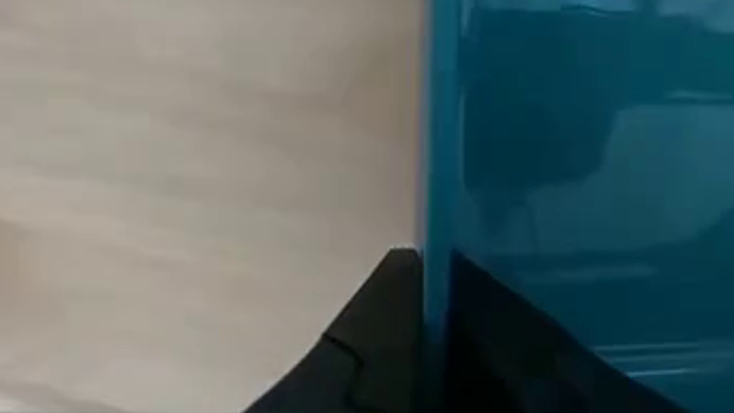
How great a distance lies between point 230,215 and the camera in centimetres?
15.8

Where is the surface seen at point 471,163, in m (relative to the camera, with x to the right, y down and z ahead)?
(0.021, -0.009, 0.142)

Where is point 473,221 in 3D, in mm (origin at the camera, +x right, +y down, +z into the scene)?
(22, 3, 146)

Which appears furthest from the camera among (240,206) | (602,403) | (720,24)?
(240,206)

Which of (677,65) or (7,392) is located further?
(7,392)

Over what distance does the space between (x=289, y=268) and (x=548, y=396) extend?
0.342ft

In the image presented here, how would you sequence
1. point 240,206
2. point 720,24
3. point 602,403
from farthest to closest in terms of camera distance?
point 240,206 → point 720,24 → point 602,403

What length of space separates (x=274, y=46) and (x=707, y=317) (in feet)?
0.359

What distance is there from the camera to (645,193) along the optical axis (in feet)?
0.467

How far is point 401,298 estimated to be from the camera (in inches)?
3.38

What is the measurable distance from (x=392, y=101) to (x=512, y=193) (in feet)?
0.103

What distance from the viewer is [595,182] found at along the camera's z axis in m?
0.142

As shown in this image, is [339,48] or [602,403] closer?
[602,403]

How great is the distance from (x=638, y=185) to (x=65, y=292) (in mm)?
135

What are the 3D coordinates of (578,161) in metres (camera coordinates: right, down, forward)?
(0.043, -0.009, 0.141)

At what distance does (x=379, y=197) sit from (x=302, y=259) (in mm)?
24

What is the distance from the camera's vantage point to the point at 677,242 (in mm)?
146

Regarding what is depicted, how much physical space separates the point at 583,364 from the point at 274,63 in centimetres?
9.6

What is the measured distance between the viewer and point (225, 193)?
156 mm

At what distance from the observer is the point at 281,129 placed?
0.489 feet

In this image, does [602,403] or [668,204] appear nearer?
[602,403]

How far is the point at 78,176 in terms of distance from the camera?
15.8 centimetres

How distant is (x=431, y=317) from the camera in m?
0.085
